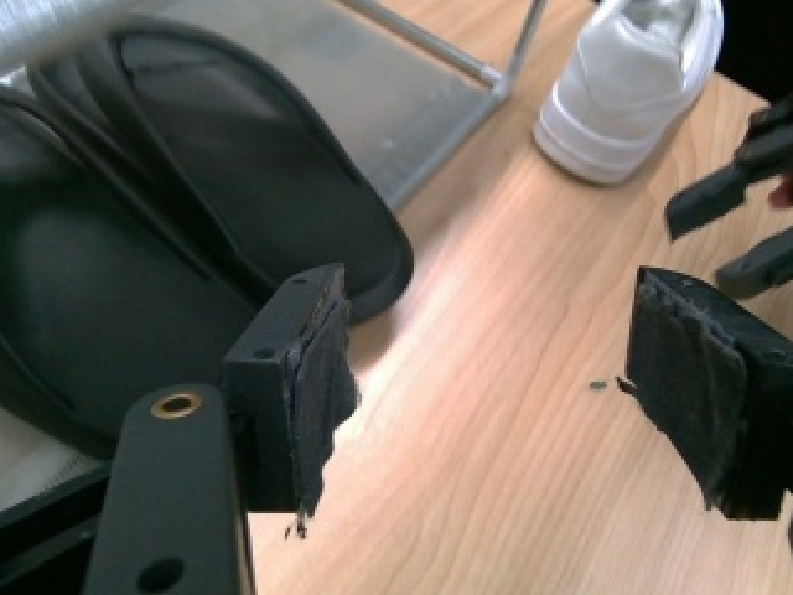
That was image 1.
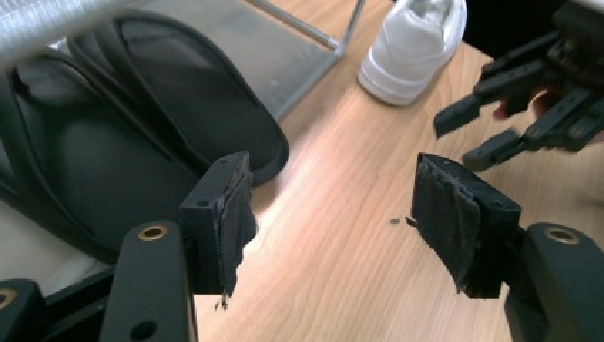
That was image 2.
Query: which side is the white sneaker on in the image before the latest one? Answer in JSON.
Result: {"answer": "right"}
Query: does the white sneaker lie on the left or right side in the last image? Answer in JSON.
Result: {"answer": "right"}
